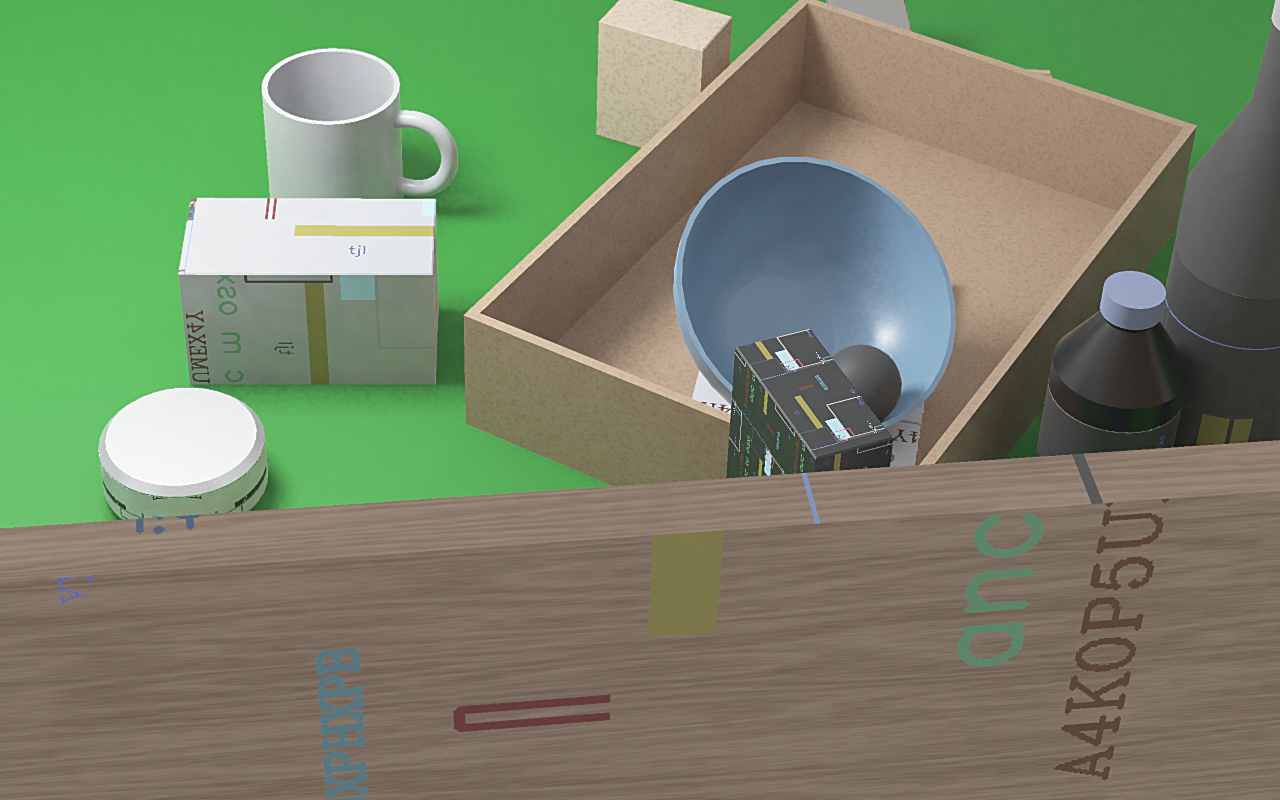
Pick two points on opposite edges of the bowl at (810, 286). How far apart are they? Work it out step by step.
Actual size ≈ 15.3 cm
Opposite edges: (675, 267), (954, 308)
Size in the image = √((954 − 675)² + (308 − 267)²) = 282 px
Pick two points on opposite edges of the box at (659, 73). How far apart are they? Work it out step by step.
Actual size ≈ 7.5 cm
Opposite edges: (598, 72), (718, 75)
Size in the image = √((718 − 598)² + (75 − 72)²) = 120 px
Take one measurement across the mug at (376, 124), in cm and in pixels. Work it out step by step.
Actual size ≈ 10.2 cm
Opposite edges: (265, 124), (442, 124)
Size in the image = 442 − 265 = 177 px
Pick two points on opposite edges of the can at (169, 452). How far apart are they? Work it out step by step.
Actual size ≈ 8.4 cm
Opposite edges: (100, 457), (265, 446)
Size in the image = √((265 − 100)² + (457 − 446)²) = 165 px
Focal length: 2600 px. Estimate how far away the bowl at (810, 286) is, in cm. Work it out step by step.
Distance = focal length × actual size ÷ size in the image = 2600 × 15.3 ÷ 282 = 141.1 cm
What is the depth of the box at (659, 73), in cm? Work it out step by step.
Distance = focal length × actual size ÷ size in the image = 2600 × 7.5 ÷ 120 = 162.5 cm
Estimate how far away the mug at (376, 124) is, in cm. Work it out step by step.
Distance = focal length × actual size ÷ size in the image = 2600 × 10.2 ÷ 177 = 149.8 cm
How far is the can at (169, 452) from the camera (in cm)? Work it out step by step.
Distance = focal length × actual size ÷ size in the image = 2600 × 8.4 ÷ 165 = 132.4 cm
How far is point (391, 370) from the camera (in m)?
1.42
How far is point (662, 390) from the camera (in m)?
1.32
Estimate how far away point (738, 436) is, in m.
1.22
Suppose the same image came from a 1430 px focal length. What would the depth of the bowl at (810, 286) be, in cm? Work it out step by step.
Distance = focal length × actual size ÷ size in the image = 1430 × 15.3 ÷ 282 = 77.6 cm
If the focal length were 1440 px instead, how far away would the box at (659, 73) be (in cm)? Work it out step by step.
Distance = focal length × actual size ÷ size in the image = 1440 × 7.5 ÷ 120 = 90.0 cm
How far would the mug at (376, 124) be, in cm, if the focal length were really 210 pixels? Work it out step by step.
Distance = focal length × actual size ÷ size in the image = 210 × 10.2 ÷ 177 = 12.1 cm
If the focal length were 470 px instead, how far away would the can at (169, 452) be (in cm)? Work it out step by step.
Distance = focal length × actual size ÷ size in the image = 470 × 8.4 ÷ 165 = 23.9 cm
